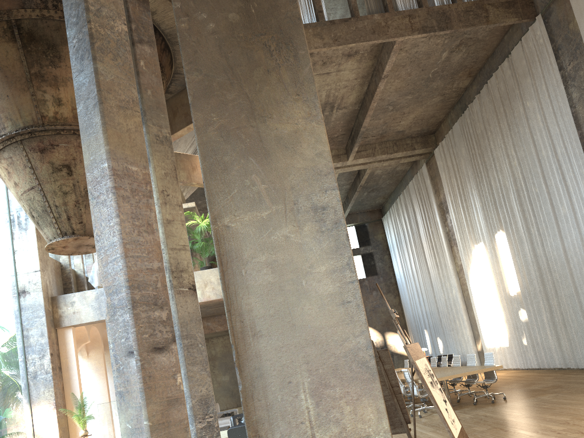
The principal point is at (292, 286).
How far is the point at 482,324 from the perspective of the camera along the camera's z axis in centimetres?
1824

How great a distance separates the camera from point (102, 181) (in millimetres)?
3351

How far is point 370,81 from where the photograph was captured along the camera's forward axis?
14841 millimetres

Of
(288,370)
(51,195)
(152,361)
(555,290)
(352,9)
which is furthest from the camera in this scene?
(555,290)

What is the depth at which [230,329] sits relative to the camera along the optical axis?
393cm

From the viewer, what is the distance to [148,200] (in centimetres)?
346

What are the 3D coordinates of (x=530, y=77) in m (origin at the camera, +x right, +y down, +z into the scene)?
(6.15, -5.39, 12.94)

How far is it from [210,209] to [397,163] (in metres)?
17.8

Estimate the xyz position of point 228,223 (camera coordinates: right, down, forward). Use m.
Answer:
(-0.51, -0.51, 4.07)

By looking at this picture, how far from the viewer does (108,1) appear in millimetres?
3634

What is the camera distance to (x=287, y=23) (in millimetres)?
4403

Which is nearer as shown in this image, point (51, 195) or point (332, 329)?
point (332, 329)

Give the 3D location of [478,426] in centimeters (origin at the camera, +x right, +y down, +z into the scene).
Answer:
(306, 230, 822)

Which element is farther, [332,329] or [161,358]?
[332,329]

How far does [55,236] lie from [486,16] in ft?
37.9

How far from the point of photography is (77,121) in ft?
20.2

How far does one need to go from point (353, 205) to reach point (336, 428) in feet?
78.8

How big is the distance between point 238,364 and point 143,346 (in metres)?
0.92

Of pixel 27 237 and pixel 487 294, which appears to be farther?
pixel 487 294

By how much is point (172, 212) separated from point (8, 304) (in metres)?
55.4

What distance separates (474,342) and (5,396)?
38.9 m

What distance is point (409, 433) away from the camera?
5989 mm

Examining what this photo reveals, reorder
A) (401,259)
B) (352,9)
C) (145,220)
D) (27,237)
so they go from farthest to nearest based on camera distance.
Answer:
1. (401,259)
2. (352,9)
3. (27,237)
4. (145,220)
